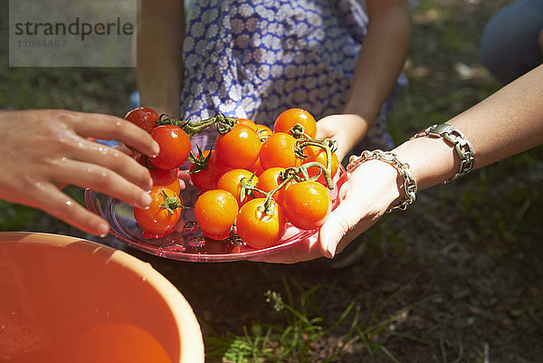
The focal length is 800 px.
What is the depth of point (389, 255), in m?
0.87
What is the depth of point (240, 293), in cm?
81.2
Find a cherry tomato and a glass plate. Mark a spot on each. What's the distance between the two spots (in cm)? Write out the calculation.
Cherry tomato: at (261, 224), depth ≈ 58.7 cm
Glass plate: at (190, 230), depth ≈ 63.8 cm
Offset across the image ≈ 5.7 cm
Depth offset = 63.8 − 58.7 = 5.1 cm
Distance = √(offset across the image² + depth offset²) = √(5.7² + 5.1²) = 7.6 cm
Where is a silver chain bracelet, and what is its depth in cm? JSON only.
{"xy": [396, 166], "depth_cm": 64.5}
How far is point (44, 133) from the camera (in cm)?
50.1
